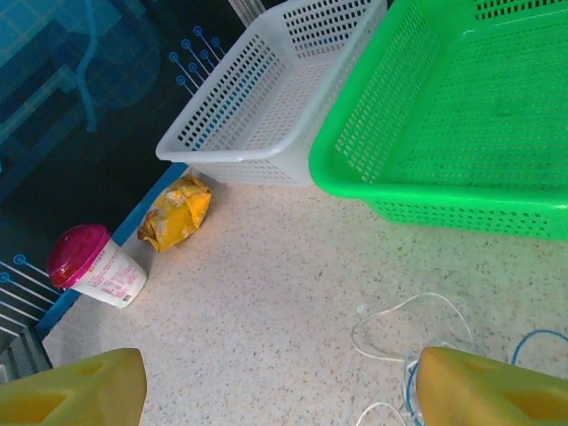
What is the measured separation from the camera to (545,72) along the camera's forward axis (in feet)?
1.38

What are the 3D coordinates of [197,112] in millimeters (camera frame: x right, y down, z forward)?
(-134, -155, 610)

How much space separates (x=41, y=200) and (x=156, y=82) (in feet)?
0.95

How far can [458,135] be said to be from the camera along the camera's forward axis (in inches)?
16.89

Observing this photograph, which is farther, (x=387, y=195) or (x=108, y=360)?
(x=387, y=195)

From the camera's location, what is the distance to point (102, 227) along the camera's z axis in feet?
1.69

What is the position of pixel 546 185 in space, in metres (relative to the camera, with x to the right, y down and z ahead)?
(0.224, -0.024, 0.342)

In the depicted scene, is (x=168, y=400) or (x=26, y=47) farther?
(x=26, y=47)

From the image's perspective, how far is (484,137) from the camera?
41.0 centimetres

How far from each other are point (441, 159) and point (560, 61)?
0.522 ft

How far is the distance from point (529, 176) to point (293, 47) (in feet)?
1.58

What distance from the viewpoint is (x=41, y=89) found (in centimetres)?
61.3

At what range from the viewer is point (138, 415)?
0.297 ft

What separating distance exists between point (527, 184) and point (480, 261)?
8.3cm

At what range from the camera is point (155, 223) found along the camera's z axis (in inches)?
22.15

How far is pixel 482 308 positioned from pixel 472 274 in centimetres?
3.2

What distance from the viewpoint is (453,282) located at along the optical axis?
0.34 m

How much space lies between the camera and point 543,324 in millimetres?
284

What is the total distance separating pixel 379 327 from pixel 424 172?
173mm

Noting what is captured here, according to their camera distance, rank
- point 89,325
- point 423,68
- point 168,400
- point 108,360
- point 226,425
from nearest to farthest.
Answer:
point 108,360 < point 226,425 < point 168,400 < point 423,68 < point 89,325

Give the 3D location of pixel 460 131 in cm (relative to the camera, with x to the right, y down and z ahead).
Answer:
(19.0, -8.7, 43.0)

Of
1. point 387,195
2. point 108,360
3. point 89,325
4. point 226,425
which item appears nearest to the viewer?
point 108,360

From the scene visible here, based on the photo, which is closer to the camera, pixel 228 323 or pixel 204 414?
pixel 204 414
